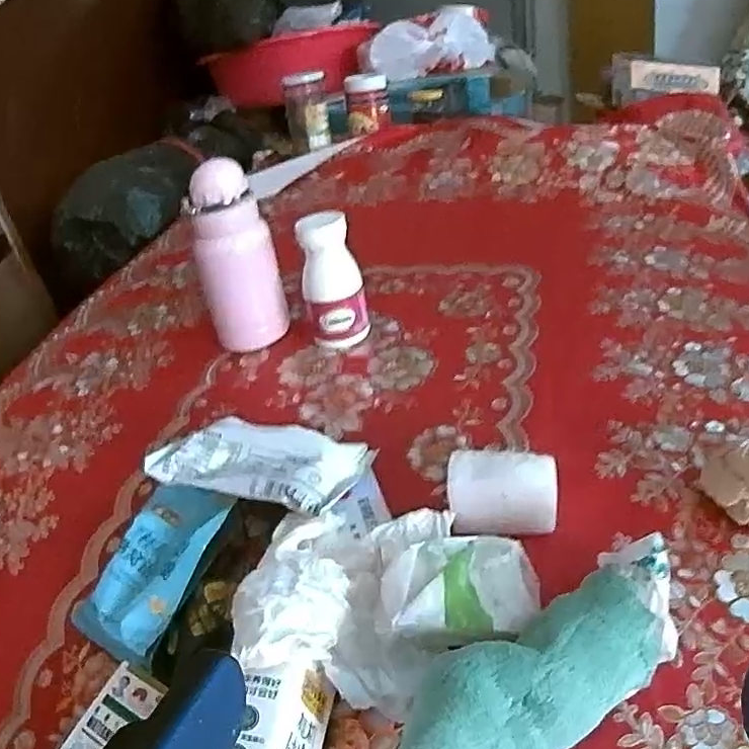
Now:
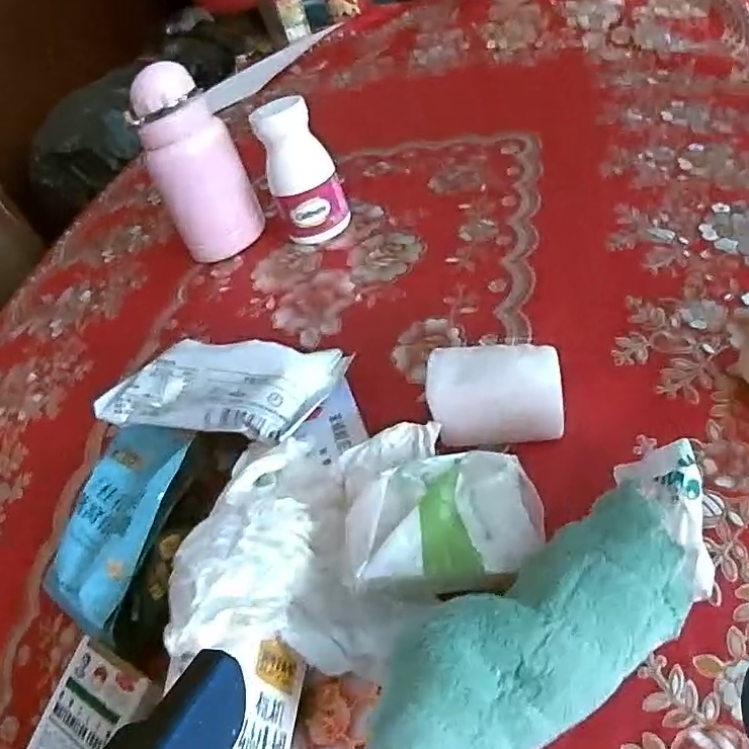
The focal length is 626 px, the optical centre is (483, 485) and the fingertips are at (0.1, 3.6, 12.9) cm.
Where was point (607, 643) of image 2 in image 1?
[596, 682]
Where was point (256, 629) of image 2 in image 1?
[309, 654]
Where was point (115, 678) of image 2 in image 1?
[156, 698]
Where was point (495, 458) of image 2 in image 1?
[501, 542]
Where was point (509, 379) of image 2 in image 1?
[513, 479]
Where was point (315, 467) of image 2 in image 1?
[347, 539]
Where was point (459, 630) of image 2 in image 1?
[481, 664]
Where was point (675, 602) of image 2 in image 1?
[647, 657]
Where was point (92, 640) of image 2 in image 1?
[131, 665]
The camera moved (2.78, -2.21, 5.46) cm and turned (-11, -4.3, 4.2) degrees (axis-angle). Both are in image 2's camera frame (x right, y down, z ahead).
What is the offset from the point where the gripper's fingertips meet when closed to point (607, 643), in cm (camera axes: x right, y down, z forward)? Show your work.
Match in image 1: (596, 682)
Lens distortion: small
With the camera's turn undone = (596, 682) rotated by (11, 4.3, -4.2) degrees = (649, 548)
Parallax in y = 548 − 643 = -95 px
Pixels from centre = 548 − 485 = 63 px
Depth = (focal length × move down − pixels from centre × move ahead) / parallax = (626 × (-2.21) − 63 × 5.46) / (-95) = (-1383.46 − 343.98) / (-95) = -1727.44 / (-95) = 18.2 cm
Right of the camera ≈ 3.7 cm
Down from the camera ≈ 4.7 cm
From the fingertips = (right, down, depth) − fingertips = (3.7, 4.7, 18.2) − (0.1, 3.6, 12.9) = (3.6, 1.1, 5.3) cm
Between the fingers? no
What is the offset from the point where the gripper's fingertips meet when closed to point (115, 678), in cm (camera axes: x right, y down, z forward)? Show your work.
Match in image 1: (156, 698)
Lens distortion: too large to triangulate
Depth ≈ 21.9 cm
Right of the camera ≈ -15.3 cm
Down from the camera ≈ 8.0 cm
From the fingertips = (right, down, depth) − fingertips = (-15.3, 8.0, 21.9) − (0.1, 3.6, 12.9) = (-15.4, 4.4, 9.0) cm
Between the fingers? no
